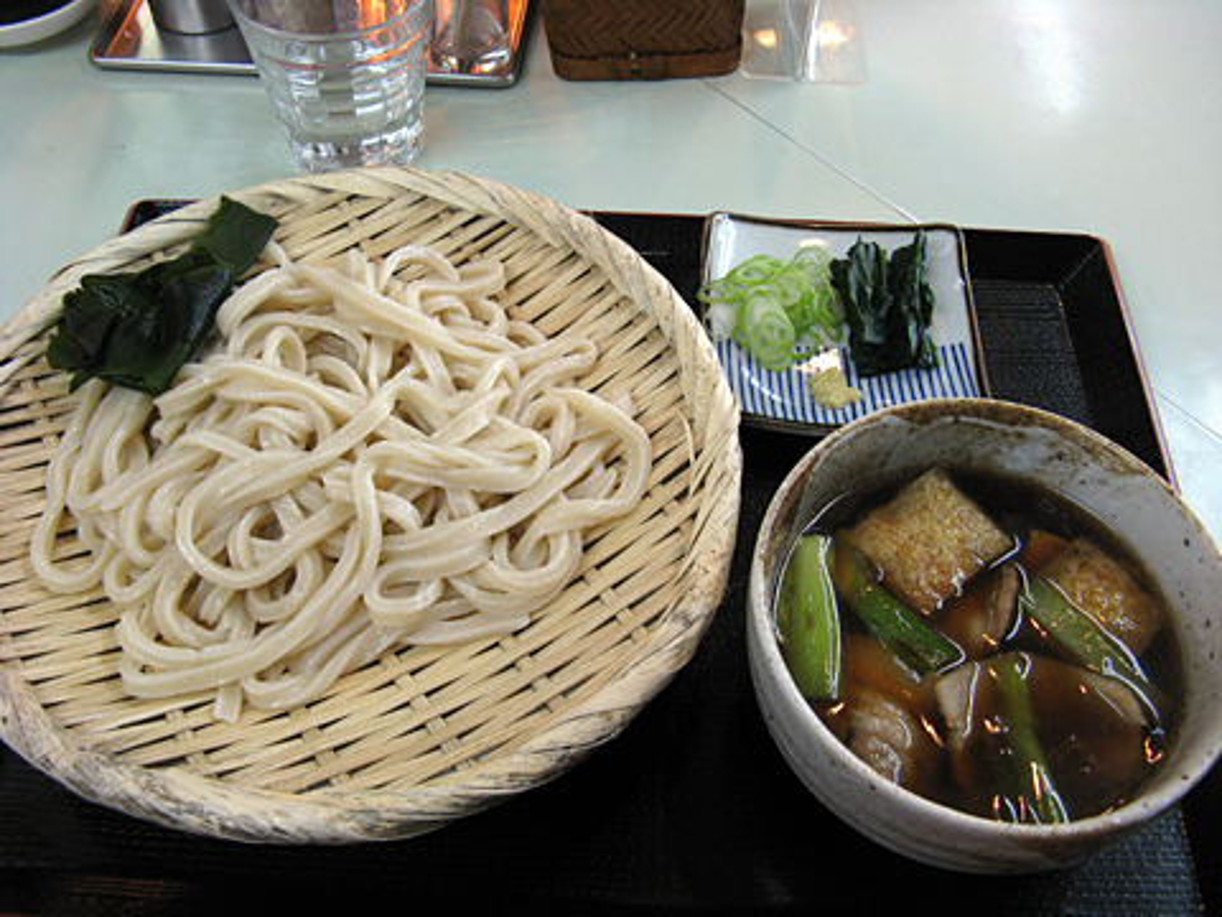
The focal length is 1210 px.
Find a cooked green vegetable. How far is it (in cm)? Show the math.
Pixel: (156, 306)
Edges: (70, 370), (273, 220)
Span in pixels = sqrt((273 - 70)^2 + (370 - 220)^2) = 252 px
Physical span ≈ 8.5 cm
Depth = focal length * physical span / span in pixels = 1210 * 8.5 / 252 = 40.8 cm
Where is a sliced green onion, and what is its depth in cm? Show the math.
Pixel: (1022, 750)
Edges: (1004, 655), (1037, 824)
Span in pixels = sqrt((1037 - 1004)^2 + (824 - 655)^2) = 172 px
Physical span ≈ 4.4 cm
Depth = focal length * physical span / span in pixels = 1210 * 4.4 / 172 = 31.0 cm
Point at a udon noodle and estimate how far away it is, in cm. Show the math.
Pixel: (337, 482)
Edges: (42, 579), (627, 401)
Span in pixels = sqrt((627 - 42)^2 + (579 - 401)^2) = 611 px
Physical span ≈ 19.9 cm
Depth = focal length * physical span / span in pixels = 1210 * 19.9 / 611 = 39.4 cm
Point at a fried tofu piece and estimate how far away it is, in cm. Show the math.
Pixel: (930, 541)
Edges: (859, 548), (1004, 531)
Span in pixels = sqrt((1004 - 859)^2 + (548 - 531)^2) = 146 px
Physical span ≈ 4.1 cm
Depth = focal length * physical span / span in pixels = 1210 * 4.1 / 146 = 34.0 cm
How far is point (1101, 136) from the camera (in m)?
0.602
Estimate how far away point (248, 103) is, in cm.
60.4
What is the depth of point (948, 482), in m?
0.350
